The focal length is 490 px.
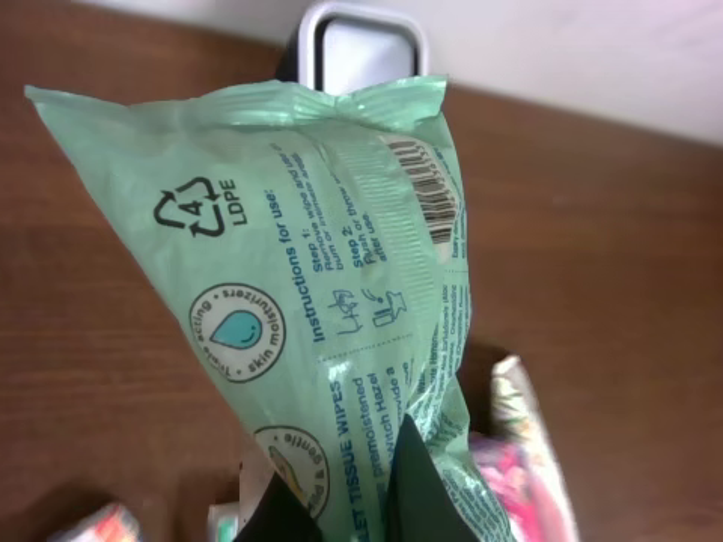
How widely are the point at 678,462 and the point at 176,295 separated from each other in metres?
0.56

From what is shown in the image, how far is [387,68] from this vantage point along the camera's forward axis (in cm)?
31.2

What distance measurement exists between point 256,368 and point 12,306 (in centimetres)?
26.3

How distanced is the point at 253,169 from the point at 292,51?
0.24 m

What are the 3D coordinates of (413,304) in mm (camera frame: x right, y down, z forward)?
(9, 6, 82)

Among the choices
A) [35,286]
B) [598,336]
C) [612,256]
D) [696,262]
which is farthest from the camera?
[696,262]

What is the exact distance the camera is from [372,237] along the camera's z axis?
8.3 centimetres

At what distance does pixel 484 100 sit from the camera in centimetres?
46.2

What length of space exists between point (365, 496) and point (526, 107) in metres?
0.49

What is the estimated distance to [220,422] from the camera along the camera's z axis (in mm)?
299

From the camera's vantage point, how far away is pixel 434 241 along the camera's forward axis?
9.1 cm

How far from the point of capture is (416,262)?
87mm

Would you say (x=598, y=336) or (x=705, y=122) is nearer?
(x=598, y=336)

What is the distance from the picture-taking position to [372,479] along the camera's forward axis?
0.07 meters

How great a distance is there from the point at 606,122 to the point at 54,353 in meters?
0.56

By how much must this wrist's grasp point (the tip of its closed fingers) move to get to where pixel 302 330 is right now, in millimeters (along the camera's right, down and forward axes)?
(-8, -25, -24)

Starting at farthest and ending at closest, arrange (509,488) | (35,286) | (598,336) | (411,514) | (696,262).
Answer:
(696,262), (598,336), (509,488), (35,286), (411,514)

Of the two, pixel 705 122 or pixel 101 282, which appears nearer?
pixel 101 282

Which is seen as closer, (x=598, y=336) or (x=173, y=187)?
(x=173, y=187)

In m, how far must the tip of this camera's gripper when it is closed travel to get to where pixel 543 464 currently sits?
0.30

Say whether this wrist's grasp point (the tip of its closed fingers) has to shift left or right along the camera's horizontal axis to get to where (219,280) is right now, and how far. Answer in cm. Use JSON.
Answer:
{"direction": "left", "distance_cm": 2.0}

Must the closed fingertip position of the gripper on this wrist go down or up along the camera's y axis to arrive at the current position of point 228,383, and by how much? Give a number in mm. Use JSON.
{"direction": "up", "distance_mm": 18}

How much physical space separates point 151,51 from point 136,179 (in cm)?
30.8

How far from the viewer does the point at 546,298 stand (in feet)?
1.46

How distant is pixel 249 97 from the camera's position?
92 millimetres

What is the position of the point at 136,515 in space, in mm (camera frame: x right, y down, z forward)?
(-125, 136, 270)

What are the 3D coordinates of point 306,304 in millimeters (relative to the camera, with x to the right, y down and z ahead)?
(-8, 5, 73)
